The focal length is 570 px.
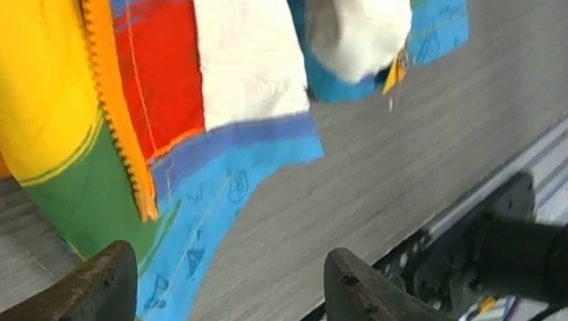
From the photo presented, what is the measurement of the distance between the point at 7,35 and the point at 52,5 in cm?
1.7

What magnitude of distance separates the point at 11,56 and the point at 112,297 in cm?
8.2

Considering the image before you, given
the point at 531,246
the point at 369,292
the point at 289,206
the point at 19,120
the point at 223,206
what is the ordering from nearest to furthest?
1. the point at 369,292
2. the point at 19,120
3. the point at 223,206
4. the point at 289,206
5. the point at 531,246

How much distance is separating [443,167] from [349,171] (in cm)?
11.1

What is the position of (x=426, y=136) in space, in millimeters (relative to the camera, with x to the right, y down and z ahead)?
(100, -16, 418)

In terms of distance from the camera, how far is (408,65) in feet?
1.27

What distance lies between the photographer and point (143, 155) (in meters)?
0.20

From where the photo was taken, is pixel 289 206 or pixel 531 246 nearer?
pixel 289 206

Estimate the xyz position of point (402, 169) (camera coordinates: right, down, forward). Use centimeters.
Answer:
(8.0, 0.7, 39.9)

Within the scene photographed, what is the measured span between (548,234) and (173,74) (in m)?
0.33

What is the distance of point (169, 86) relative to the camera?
211mm

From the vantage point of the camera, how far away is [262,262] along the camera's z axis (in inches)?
12.16

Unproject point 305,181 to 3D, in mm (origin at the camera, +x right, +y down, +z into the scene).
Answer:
(12, 12, 329)

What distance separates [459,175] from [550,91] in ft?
0.60

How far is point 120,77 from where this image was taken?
191 millimetres

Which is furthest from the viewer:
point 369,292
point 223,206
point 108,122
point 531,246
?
point 531,246

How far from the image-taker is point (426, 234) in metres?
0.43

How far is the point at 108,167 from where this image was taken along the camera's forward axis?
194 mm

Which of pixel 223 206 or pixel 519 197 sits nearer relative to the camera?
pixel 223 206

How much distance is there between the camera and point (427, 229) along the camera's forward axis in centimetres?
43.0

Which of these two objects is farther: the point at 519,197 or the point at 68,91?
the point at 519,197

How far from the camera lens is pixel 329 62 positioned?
289 mm

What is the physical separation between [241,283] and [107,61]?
0.504 ft
